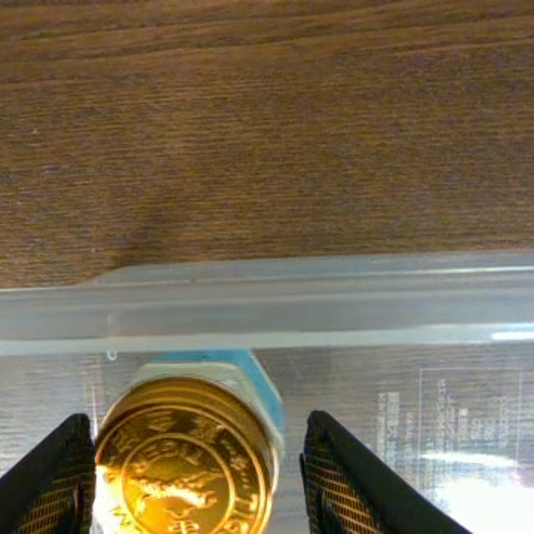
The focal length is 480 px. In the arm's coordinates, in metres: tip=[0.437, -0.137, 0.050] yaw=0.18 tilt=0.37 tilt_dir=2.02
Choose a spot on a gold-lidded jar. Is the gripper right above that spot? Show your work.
Gold-lidded jar: pixel (187, 453)
Spot straight below the gripper: (198, 438)
Offset right in the picture ≈ -0.001 m
Offset up in the picture ≈ 0.000 m
Picture right, in the arm's axes = (cos(yaw), sin(yaw)) = (cos(0.18), sin(0.18)) = (0.984, 0.179)
Picture up, in the arm's axes = (-sin(yaw), cos(yaw)) = (-0.179, 0.984)
Move = offset right × picture right + offset up × picture up = -0.001 × (0.984, 0.179) + 0.000 × (-0.179, 0.984) = (-0.001, 0.000) m
Goal = tip + move = (0.437, -0.137) + (-0.001, 0.000) = (0.436, -0.137) m
Distance to move = √((-0.001)² + 0.000²) = 0.001 m
Lined up (within 0.02 m)? 0.001 < 0.02, so yes
